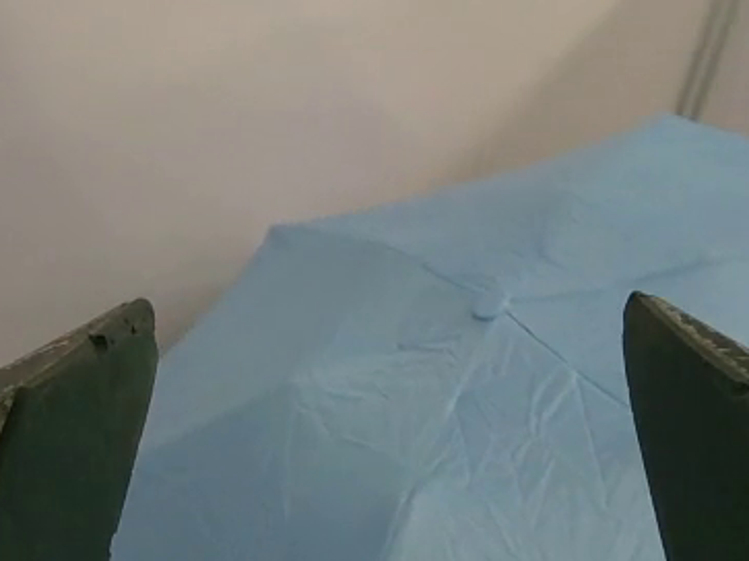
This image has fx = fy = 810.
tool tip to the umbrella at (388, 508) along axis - 1.6 inches.
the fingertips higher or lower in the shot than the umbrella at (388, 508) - Higher.
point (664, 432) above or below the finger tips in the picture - Below.
